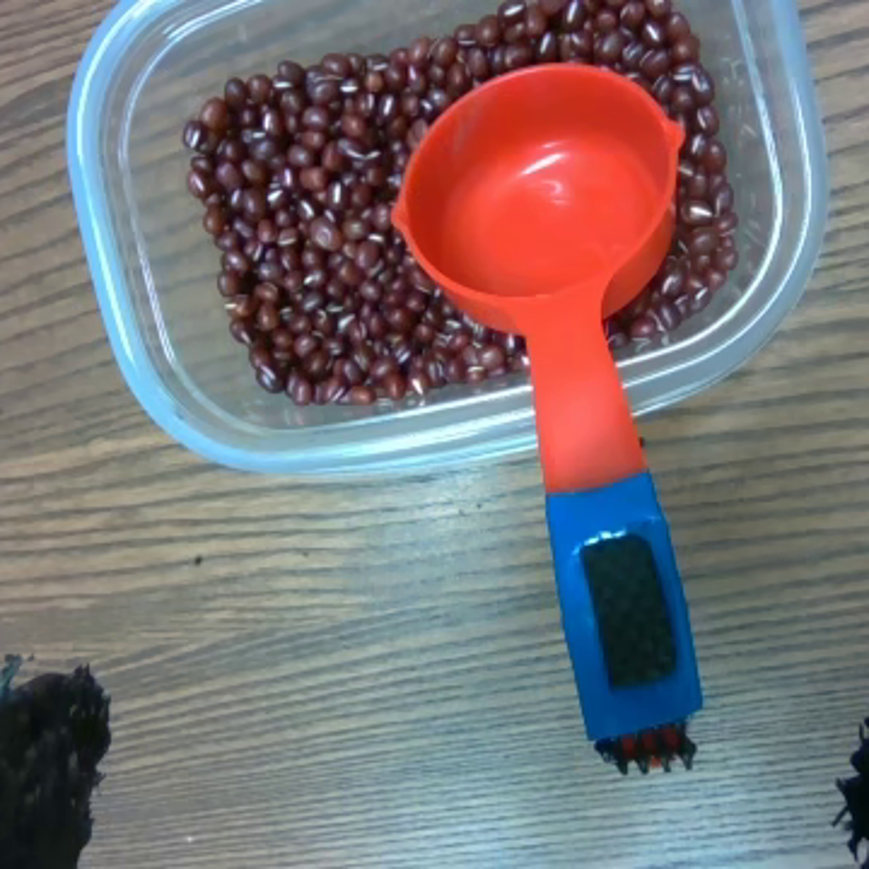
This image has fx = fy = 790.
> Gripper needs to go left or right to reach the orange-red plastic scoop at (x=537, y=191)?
right
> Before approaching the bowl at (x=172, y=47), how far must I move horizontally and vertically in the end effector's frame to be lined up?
Go 74 mm to the left and 77 mm up.
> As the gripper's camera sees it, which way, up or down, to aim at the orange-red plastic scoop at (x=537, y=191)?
Move the hand up.
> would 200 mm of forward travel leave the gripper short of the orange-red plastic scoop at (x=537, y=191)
No
